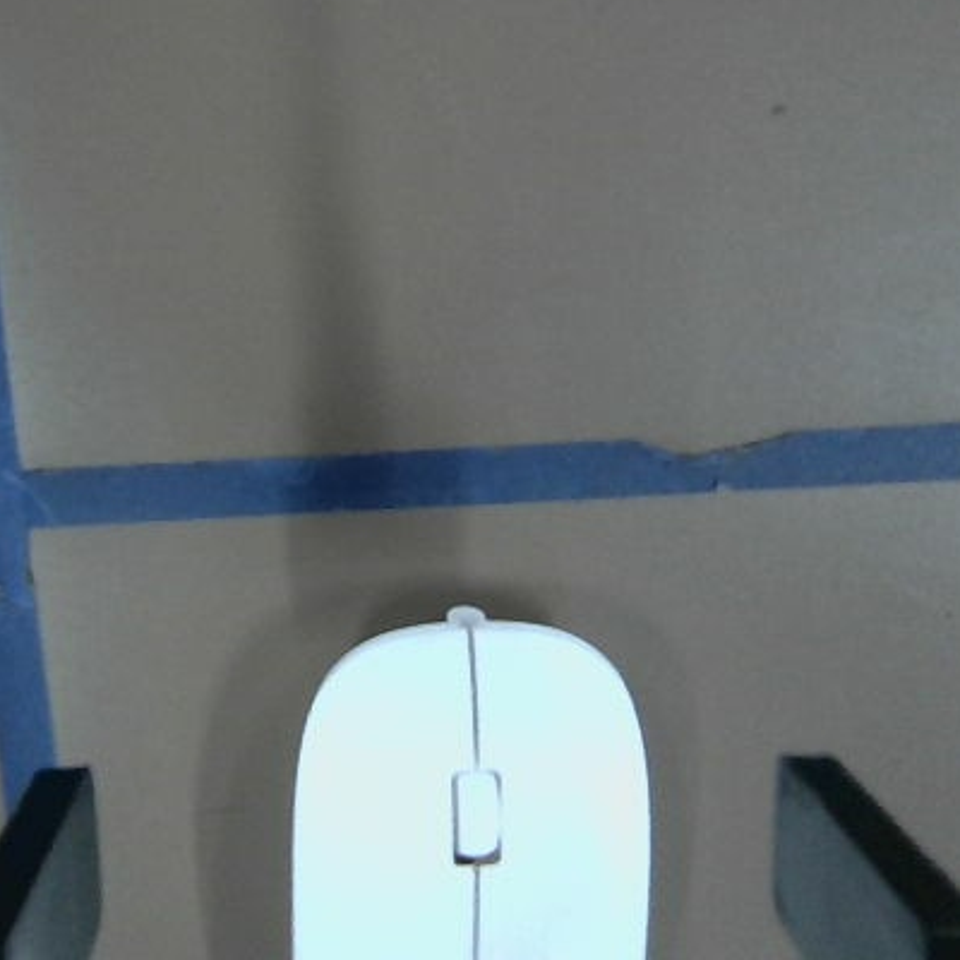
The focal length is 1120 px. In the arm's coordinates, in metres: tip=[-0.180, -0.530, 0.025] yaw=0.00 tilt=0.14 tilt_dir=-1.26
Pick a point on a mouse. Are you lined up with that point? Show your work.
Mouse: at (471, 793)
Going straight down, the gripper lands at: (419, 745)
Error right in the picture ≈ 0.007 m
Error up in the picture ≈ -0.007 m
Picture right, in the arm's axes = (cos(yaw), sin(yaw)) = (cos(0.00), sin(0.00)) = (1.000, 0.000)
Picture up, in the arm's axes = (-sin(yaw), cos(yaw)) = (0.000, 1.000)
Move = error right * picture right + error up * picture up = 0.007 * (1.000, 0.000) + (-0.007) * (0.000, 1.000) = (0.007, -0.007) m
Target = tip + move = (-0.180, -0.530) + (0.007, -0.007) = (-0.173, -0.537) m
Length of the move = sqrt(0.007^2 + (-0.007)^2) = 0.010 m
Lined up (within 0.02 m)? 0.010 < 0.02, so yes
